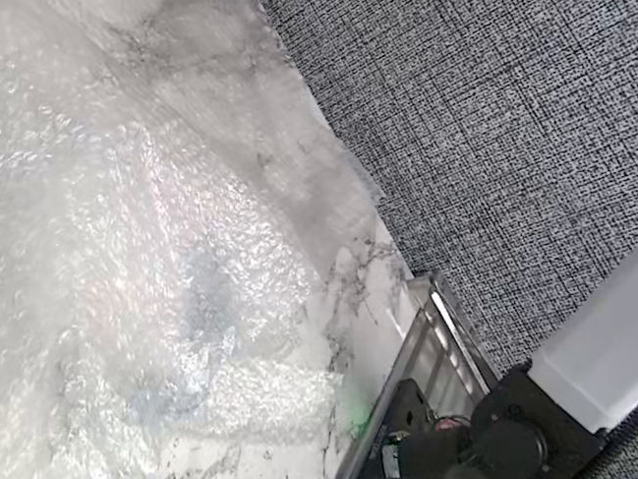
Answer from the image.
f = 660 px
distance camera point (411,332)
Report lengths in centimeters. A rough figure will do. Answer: 74 cm from the camera.
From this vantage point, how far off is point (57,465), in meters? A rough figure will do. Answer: The depth is 0.33 m.
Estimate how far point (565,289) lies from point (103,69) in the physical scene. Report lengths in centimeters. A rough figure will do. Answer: Looks like 56 cm.
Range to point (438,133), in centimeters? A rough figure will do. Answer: Estimated at 80 cm.
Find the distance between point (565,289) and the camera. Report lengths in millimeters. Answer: Depth: 833 mm.
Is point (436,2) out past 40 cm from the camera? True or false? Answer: true
